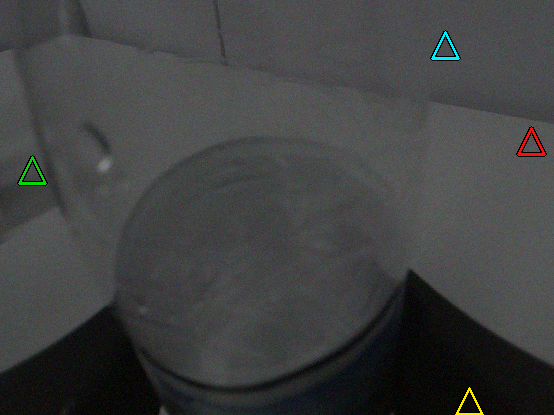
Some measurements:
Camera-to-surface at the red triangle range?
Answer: 32.6 centimetres
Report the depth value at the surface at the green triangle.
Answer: 38.8 centimetres
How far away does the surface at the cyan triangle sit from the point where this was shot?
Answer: 37.4 centimetres
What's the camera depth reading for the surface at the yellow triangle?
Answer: 7.0 centimetres
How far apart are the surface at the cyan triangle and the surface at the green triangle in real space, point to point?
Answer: 38.4 centimetres
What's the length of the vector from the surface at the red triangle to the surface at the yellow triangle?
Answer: 31.2 centimetres
